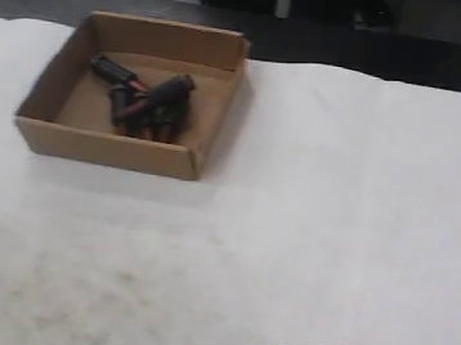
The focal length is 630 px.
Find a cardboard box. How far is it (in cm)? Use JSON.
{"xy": [196, 54], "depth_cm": 62.5}
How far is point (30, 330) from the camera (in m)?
0.455
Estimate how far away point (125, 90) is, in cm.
58.5
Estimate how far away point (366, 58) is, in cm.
64.8
